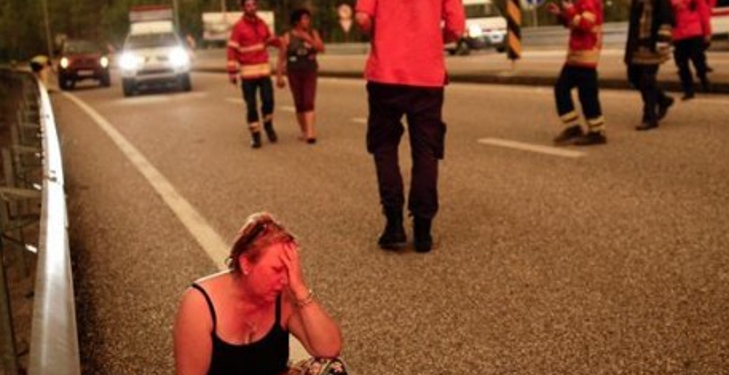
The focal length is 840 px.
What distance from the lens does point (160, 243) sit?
6.04 metres

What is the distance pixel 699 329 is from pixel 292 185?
16.0 ft

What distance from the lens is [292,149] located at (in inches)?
418

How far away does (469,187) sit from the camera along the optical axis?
7.42 meters

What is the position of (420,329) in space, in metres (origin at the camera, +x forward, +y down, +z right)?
(4.01, 0.68, 0.27)

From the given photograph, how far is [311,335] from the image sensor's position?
2843mm

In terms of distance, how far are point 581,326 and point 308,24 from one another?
7.85m

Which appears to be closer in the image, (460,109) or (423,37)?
(423,37)

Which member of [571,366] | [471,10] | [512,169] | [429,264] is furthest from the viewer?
[471,10]

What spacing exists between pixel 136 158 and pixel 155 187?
2.40m

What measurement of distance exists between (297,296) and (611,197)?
14.5 ft

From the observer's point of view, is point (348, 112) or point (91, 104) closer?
point (348, 112)

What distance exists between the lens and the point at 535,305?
4.21 metres

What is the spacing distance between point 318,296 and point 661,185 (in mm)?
3580

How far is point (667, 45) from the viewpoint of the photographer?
9.71 metres

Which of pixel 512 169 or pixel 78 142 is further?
pixel 78 142

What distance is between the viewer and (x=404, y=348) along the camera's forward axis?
12.4 feet

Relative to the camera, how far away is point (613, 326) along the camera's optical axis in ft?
12.7

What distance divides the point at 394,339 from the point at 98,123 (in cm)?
1340

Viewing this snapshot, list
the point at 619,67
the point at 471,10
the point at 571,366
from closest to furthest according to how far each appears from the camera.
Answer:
the point at 571,366 → the point at 619,67 → the point at 471,10

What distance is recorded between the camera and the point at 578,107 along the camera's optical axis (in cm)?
1273

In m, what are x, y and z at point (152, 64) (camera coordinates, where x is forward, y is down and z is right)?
(22.82, -3.32, -5.72)

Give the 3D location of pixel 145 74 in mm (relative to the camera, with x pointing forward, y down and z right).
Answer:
(22875, -3067, -5905)
